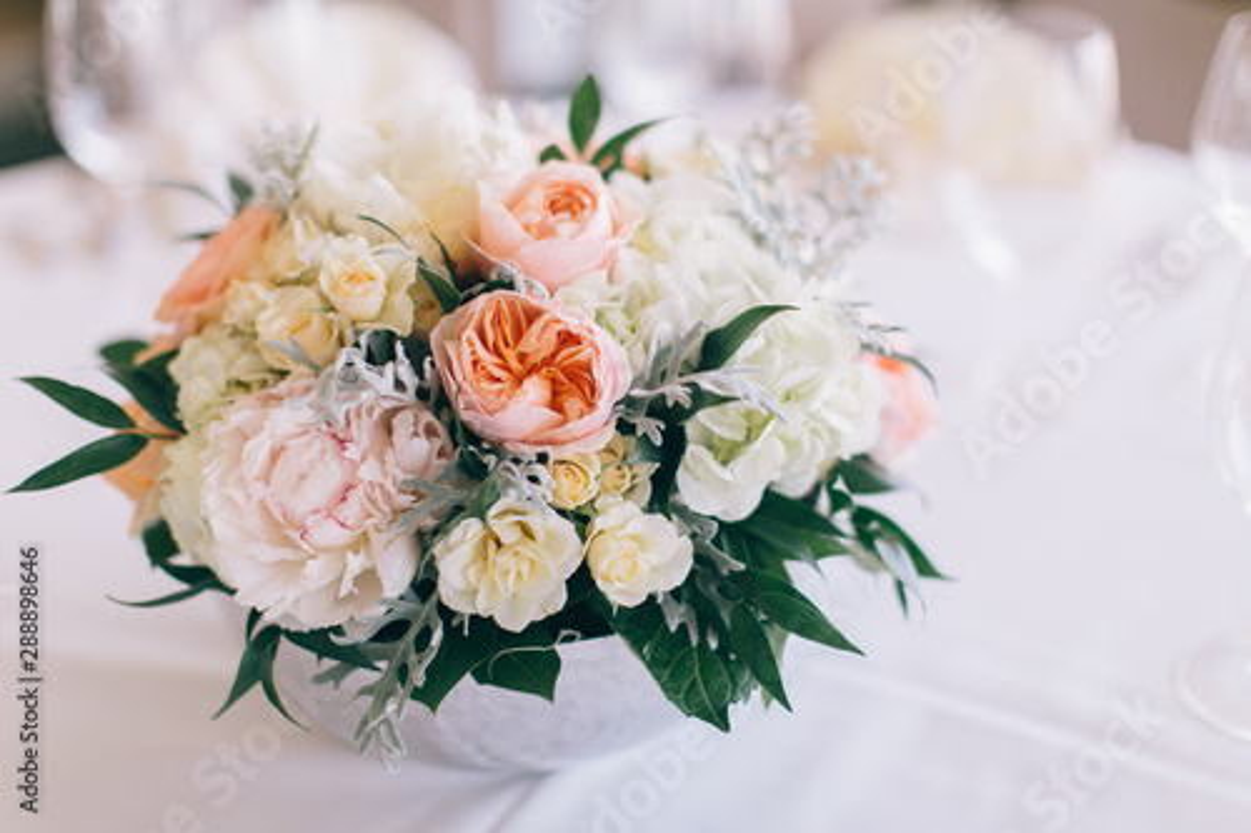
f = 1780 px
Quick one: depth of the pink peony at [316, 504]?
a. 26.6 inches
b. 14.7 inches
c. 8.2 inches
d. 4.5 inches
a
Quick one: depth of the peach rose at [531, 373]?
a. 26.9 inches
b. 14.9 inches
a
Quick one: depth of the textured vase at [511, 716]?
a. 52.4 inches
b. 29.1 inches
b
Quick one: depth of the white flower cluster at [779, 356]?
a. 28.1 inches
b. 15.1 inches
a
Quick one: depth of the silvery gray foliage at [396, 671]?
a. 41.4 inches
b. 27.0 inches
b
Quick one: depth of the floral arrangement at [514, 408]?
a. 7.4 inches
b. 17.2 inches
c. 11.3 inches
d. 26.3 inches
d
